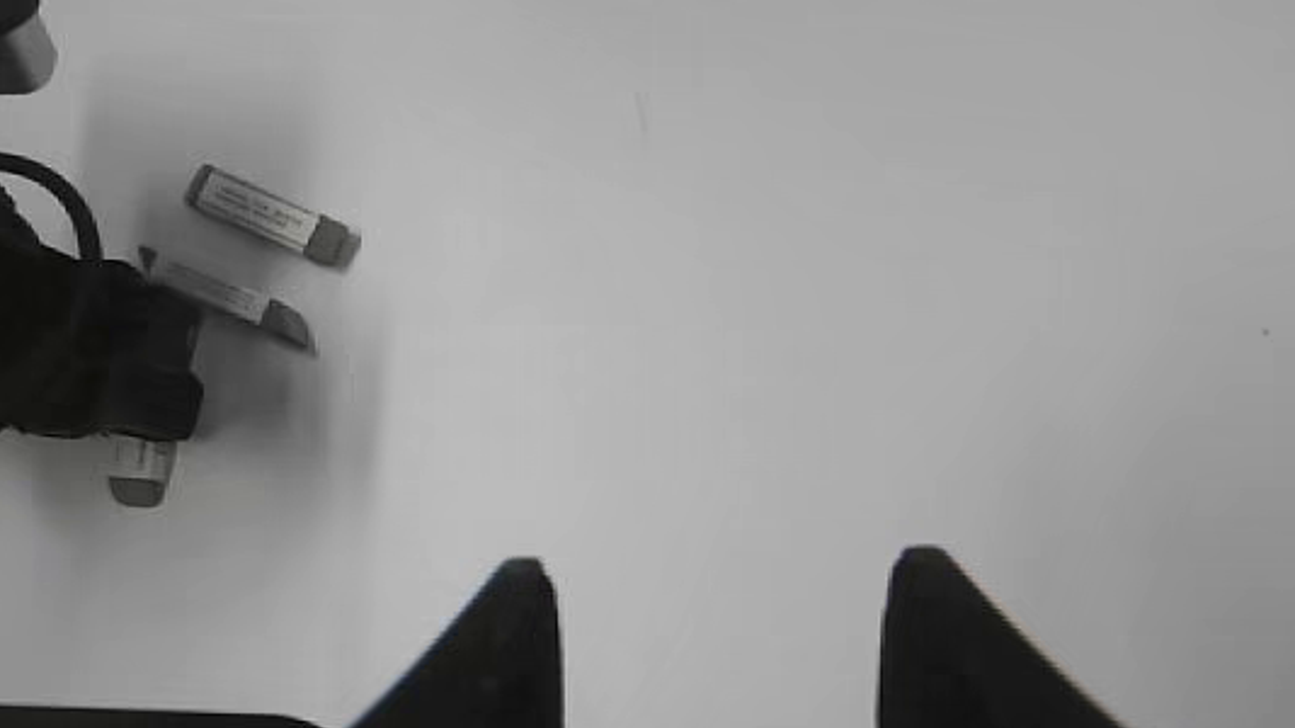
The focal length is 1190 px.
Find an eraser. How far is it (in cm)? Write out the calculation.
Location: (214, 192)
Edge pixels: (193, 183), (355, 254)
Apparent size = √((355 − 193)² + (254 − 183)²) = 177 px
Actual size ≈ 6.2 cm
Distance from the camera = focal length × actual size ÷ apparent size = 1190 × 6.2 ÷ 177 = 41.7 cm
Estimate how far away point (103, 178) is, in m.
0.439
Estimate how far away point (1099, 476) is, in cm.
39.8
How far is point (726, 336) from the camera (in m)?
0.415
